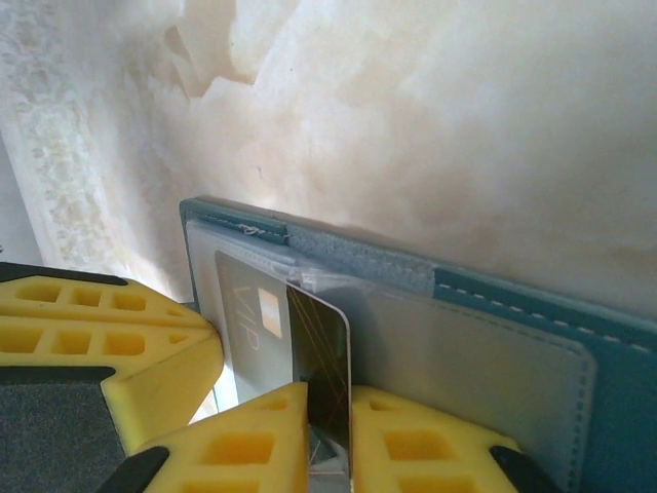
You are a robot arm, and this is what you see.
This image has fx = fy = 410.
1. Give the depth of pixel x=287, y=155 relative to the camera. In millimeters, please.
93mm.
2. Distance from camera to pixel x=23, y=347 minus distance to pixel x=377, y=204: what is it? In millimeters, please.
20mm.
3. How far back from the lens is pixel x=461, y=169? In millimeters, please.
63mm.
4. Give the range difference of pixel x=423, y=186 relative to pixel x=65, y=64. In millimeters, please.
-133mm.
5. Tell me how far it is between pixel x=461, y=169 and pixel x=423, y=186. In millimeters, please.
8mm.
